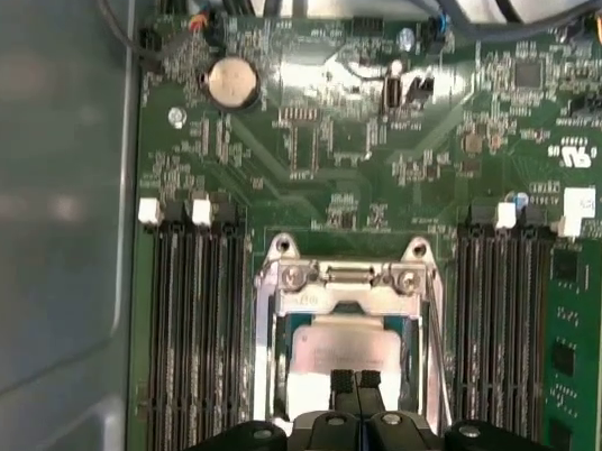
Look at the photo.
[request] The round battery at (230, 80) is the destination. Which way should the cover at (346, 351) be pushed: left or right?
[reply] left
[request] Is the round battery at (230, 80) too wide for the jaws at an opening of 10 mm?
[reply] yep
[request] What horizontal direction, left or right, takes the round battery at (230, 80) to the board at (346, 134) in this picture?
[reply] right
